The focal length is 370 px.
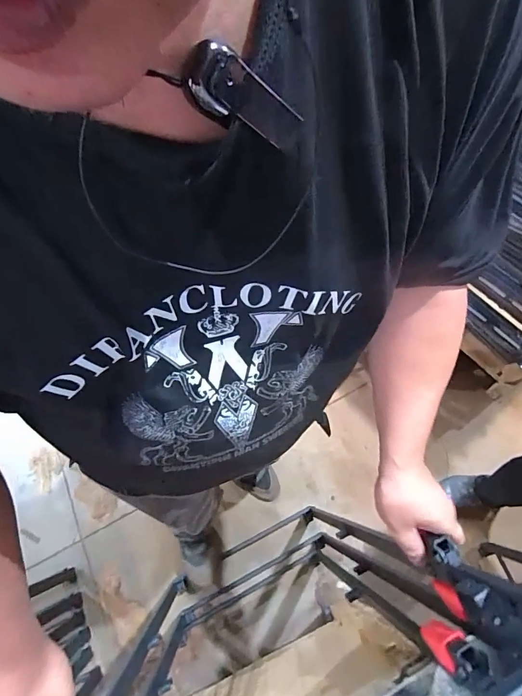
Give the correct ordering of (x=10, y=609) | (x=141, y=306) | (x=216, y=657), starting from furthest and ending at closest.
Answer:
(x=216, y=657) → (x=10, y=609) → (x=141, y=306)

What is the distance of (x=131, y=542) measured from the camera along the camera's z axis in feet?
4.135

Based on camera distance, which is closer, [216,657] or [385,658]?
[385,658]

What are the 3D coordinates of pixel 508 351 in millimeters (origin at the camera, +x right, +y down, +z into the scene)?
(836, 11, 1265)

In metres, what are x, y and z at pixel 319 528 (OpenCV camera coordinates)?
(0.194, 0.594, 1.231)

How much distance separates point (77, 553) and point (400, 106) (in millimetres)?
1496

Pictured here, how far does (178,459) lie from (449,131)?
1.025 ft

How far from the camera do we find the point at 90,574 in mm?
1231

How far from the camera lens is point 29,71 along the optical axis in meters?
0.091

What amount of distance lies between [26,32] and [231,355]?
0.230 meters

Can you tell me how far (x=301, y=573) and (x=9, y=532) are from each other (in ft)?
3.494

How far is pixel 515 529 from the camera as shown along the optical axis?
1.356 metres

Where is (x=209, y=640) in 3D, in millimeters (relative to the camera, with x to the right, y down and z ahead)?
(-153, 874, 1119)

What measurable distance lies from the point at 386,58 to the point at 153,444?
0.302 m

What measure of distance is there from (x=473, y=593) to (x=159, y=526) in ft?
3.774

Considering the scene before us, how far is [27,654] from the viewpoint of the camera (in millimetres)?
376

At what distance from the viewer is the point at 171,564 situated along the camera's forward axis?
123.1 cm

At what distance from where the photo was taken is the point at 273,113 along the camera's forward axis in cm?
16.7

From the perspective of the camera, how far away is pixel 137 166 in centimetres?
17.7

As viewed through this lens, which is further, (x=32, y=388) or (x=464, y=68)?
(x=32, y=388)

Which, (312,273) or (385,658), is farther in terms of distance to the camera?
(385,658)

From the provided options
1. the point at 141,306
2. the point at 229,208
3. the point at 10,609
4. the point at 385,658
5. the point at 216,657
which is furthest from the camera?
the point at 216,657

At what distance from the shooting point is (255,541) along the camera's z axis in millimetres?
1236
